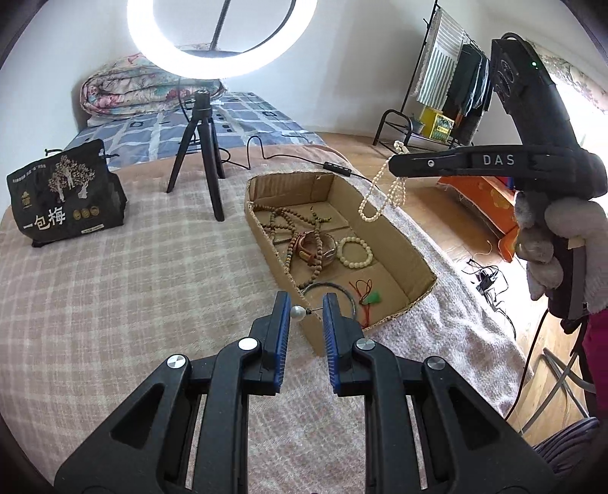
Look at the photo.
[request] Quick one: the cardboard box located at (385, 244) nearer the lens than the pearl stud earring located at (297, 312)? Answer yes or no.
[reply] no
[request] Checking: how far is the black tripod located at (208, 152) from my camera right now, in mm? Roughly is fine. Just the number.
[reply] 314
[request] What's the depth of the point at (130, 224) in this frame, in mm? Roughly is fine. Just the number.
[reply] 298
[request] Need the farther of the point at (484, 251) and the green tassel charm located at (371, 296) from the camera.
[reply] point at (484, 251)
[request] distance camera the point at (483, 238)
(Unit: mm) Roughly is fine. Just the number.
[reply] 1171
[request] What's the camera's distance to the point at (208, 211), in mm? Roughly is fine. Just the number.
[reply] 358
